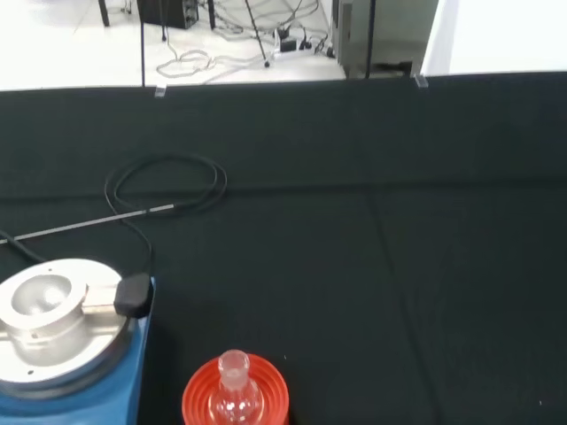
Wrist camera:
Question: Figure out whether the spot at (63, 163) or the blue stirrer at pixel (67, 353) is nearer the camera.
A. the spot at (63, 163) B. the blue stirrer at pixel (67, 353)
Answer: B

